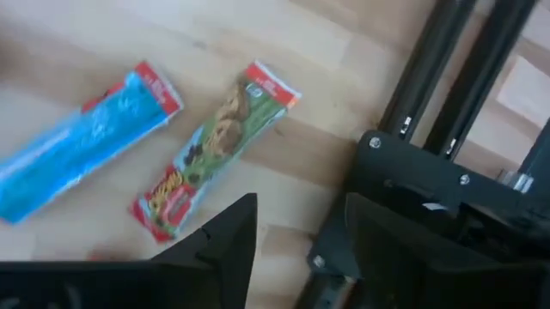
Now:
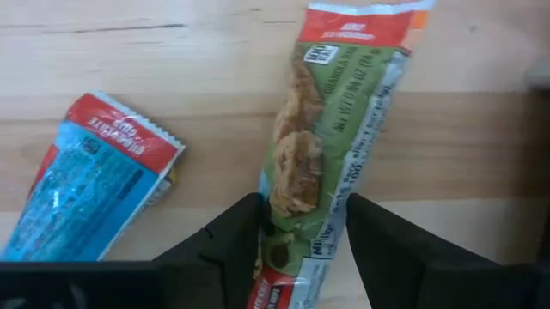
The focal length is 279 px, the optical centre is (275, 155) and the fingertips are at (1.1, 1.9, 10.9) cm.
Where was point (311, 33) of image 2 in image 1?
[251, 76]
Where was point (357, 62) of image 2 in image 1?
[269, 104]
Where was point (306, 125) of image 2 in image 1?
[238, 119]
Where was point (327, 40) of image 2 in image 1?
[258, 84]
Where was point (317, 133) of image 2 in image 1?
[242, 124]
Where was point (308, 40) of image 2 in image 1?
[249, 79]
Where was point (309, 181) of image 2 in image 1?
[229, 144]
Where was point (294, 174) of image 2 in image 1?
[223, 138]
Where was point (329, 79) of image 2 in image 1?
[255, 105]
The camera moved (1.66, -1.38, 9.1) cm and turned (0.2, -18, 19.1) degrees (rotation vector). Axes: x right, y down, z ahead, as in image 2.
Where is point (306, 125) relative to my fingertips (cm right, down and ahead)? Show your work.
Same point in image 1: (238, 119)
Lens distortion: small
Corrected for the turn = (238, 119) rotated by (-0.2, 18, -19.1) degrees = (315, 119)
Parallax in x = 315 - 306 = 9 px, too small to triangulate
Depth by eye ≈ 9.1 cm
Right of the camera = (x - centre x) * depth / focal length = (306 - 275) * 9.1 / 279 = 1.0 cm
Down from the camera = (y - centre y) * depth / focal length = (125 - 155) * 9.1 / 279 = -1.0 cm
Offset = (right, down, depth) - fingertips = (1.0, -1.0, 9.1) - (1.1, 1.9, 10.9) = (-0.1, -2.9, -1.8) cm
Between the fingers? no
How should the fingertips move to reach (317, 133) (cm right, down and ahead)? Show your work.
Same point in image 1: (242, 124)
Lens distortion: small, but there's too little parallax to triangulate reliably
Depth by eye ≈ 9.0 cm
Right of the camera = (x - centre x) * depth / focal length = (317 - 275) * 9.0 / 279 = 1.4 cm
Down from the camera = (y - centre y) * depth / focal length = (133 - 155) * 9.0 / 279 = -0.7 cm
Offset = (right, down, depth) - fingertips = (1.4, -0.7, 9.0) - (1.1, 1.9, 10.9) = (0.3, -2.6, -1.9) cm
Between the fingers? no
